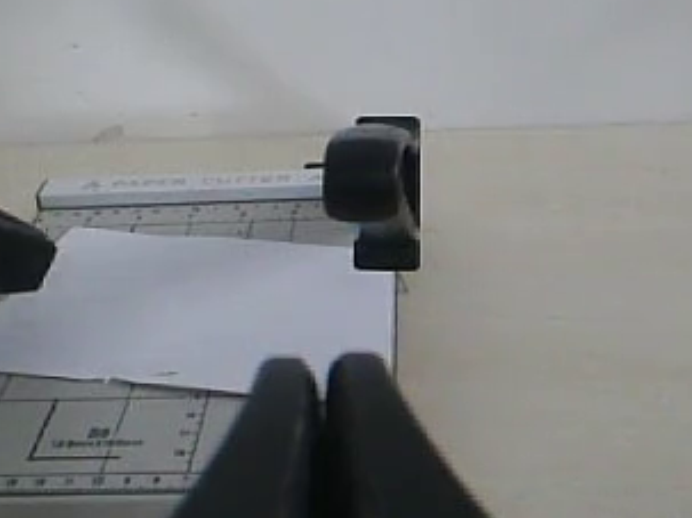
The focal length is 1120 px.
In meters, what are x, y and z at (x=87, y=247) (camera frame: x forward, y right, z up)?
(0.536, -0.123, 0.006)

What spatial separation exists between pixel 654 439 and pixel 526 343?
77mm

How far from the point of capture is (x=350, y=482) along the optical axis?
0.305 feet

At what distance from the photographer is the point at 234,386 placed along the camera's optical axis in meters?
0.433

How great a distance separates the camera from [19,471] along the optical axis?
40.4cm

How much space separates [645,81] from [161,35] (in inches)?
11.88

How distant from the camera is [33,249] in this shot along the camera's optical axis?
0.419 m

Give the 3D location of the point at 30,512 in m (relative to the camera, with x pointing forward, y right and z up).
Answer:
(0.394, -0.107, -0.085)

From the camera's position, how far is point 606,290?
54.0cm

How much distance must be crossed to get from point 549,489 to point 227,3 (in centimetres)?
37.7

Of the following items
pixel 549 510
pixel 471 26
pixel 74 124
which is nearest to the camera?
pixel 549 510

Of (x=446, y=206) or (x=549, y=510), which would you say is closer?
(x=549, y=510)

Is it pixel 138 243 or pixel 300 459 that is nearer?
pixel 300 459

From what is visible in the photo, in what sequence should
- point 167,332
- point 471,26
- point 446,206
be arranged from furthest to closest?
point 471,26
point 446,206
point 167,332

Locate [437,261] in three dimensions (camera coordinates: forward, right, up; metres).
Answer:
(0.577, 0.046, -0.001)

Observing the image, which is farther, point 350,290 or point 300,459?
point 350,290

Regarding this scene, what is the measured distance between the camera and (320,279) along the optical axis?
0.496 meters

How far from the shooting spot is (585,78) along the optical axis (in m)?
0.688

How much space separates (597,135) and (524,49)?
69mm

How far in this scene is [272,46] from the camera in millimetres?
694

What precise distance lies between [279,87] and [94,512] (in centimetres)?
37.4

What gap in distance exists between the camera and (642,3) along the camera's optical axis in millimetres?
659

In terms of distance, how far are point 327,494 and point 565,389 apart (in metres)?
0.393
